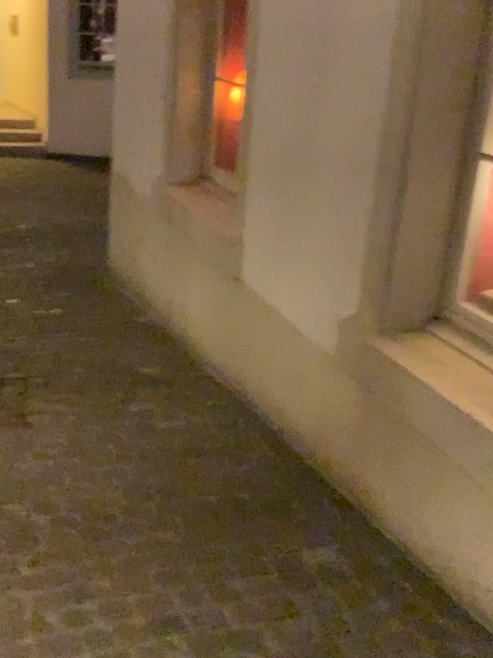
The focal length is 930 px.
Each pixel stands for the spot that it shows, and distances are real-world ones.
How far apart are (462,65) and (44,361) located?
8.07 feet

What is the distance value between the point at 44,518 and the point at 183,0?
2938mm

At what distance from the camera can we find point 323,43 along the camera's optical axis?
3064 millimetres

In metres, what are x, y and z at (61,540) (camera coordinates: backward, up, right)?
(-2.65, -0.61, -0.53)

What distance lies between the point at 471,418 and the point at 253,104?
6.06 feet

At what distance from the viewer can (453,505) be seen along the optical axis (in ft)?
7.83

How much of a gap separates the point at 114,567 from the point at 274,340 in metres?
1.29

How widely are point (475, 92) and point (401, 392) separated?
0.86 m

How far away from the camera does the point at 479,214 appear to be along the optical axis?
2.78 m

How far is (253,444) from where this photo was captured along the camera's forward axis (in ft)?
11.1

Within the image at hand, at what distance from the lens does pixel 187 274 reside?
4.51 m

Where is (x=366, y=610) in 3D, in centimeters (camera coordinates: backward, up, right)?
(-232, -71, 30)

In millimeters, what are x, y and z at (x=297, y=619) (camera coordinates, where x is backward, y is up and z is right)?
(-2273, -715, 124)

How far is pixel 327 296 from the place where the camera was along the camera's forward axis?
3120mm

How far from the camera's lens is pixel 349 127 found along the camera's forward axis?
9.56 feet

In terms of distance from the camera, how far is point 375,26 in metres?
2.72

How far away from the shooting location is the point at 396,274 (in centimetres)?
276
